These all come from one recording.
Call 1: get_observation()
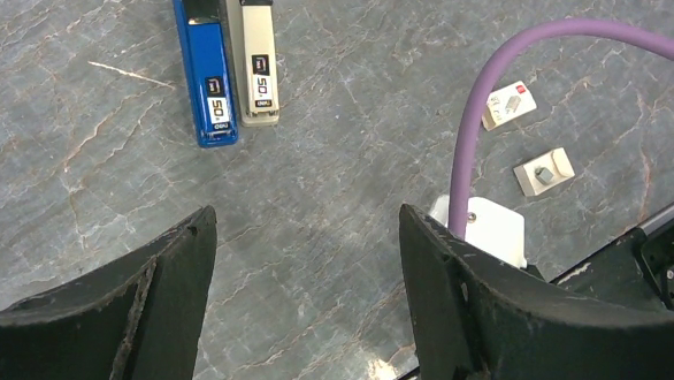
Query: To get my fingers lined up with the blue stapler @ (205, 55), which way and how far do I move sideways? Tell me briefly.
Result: For the blue stapler @ (205, 55): 0.077 m to the left.
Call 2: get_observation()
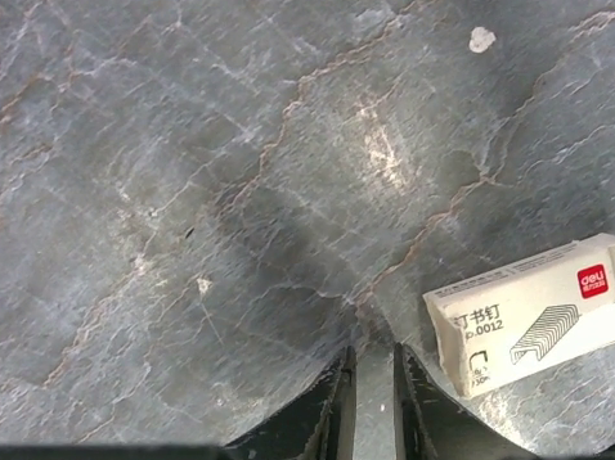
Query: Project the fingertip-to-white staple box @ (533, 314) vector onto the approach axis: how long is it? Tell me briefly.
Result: Roughly 0.006 m ahead of the tips.
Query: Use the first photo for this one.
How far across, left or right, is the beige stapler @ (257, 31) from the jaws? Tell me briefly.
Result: My estimate is 0.040 m to the left.
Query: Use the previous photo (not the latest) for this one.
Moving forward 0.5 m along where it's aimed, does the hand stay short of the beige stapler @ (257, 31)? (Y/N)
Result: N
